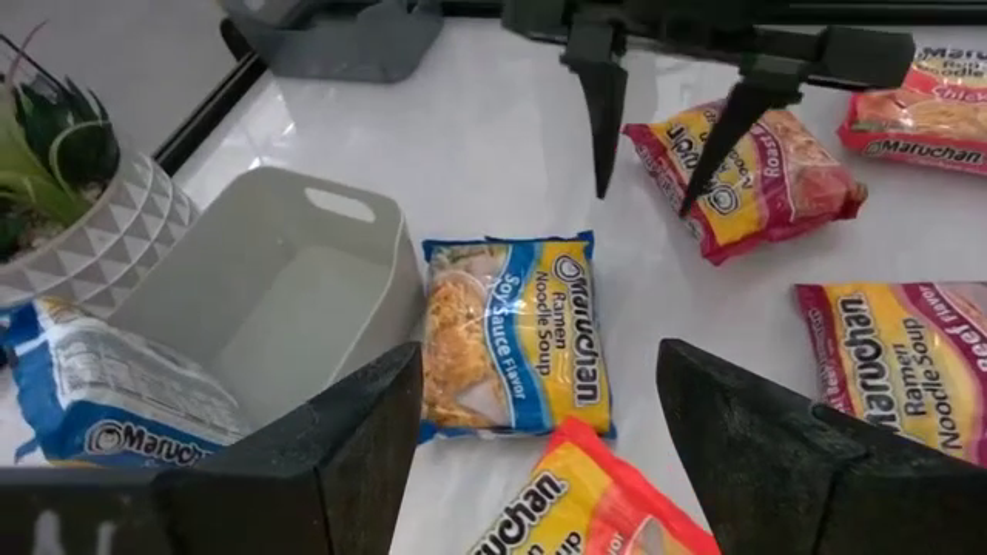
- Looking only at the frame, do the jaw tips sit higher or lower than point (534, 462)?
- higher
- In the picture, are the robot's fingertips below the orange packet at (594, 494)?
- no
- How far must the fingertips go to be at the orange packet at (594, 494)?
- ~16.2 cm
